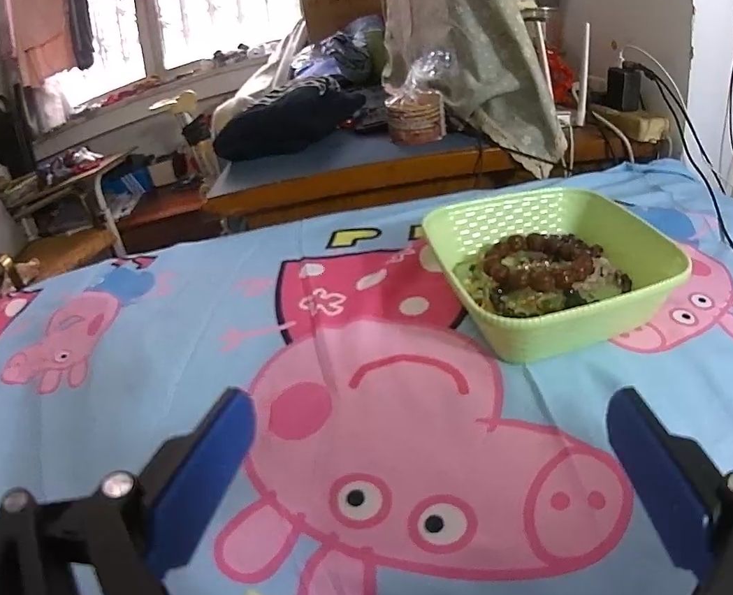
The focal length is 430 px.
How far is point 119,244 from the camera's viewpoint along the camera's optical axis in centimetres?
150.2

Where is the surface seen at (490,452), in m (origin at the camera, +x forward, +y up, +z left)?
(0.220, -0.087, -0.066)

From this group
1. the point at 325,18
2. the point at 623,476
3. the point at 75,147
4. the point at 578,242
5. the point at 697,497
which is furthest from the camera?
the point at 75,147

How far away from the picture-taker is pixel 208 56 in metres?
1.623

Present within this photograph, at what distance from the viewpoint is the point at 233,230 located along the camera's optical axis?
1.804 feet

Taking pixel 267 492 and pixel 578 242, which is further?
pixel 578 242

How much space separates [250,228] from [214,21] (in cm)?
166.7

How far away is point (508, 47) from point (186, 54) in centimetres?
178.7

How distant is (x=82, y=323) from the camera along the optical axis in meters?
0.397

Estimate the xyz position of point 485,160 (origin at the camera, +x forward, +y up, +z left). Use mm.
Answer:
(524, 178, -151)

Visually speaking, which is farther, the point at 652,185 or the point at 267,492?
the point at 652,185

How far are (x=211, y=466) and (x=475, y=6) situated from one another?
56.9 centimetres

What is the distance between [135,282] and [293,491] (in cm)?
34.6

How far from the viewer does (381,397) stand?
0.879 feet

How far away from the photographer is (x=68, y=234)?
4.809ft

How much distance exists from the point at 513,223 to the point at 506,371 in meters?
0.160

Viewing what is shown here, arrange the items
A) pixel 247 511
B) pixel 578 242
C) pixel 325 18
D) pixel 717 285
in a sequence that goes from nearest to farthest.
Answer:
pixel 247 511 < pixel 717 285 < pixel 578 242 < pixel 325 18

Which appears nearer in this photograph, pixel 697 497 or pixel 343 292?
pixel 697 497

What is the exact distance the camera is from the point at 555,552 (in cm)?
16.5

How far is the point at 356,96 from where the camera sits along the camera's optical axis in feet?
2.279

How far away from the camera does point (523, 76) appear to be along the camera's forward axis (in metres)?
0.452

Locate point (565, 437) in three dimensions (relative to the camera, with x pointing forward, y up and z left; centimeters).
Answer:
(21.5, -8.1, -10.9)

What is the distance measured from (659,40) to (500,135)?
0.306 metres
